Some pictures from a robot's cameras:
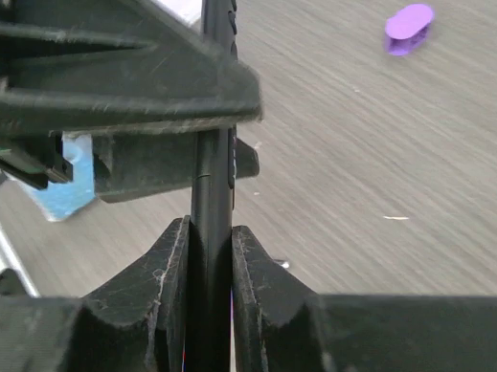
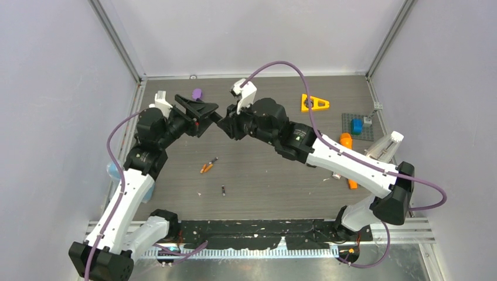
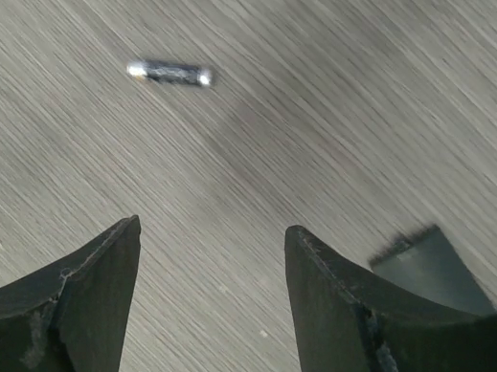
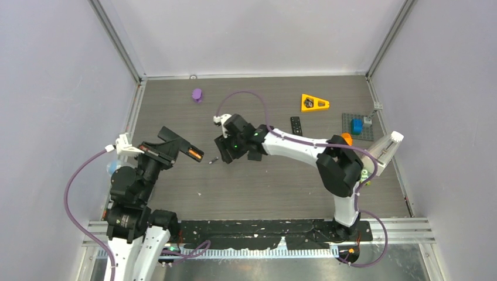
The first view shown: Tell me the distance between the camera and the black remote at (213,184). 13.0 cm.
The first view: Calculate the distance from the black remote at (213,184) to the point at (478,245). 39.9 cm.
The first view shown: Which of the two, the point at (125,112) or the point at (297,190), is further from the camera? The point at (297,190).
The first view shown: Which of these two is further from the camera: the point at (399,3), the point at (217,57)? The point at (399,3).
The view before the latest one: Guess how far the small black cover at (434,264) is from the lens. 20.9 cm.
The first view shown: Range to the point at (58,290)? 50.4 cm.
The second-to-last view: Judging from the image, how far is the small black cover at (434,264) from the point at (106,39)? 20.1 cm.
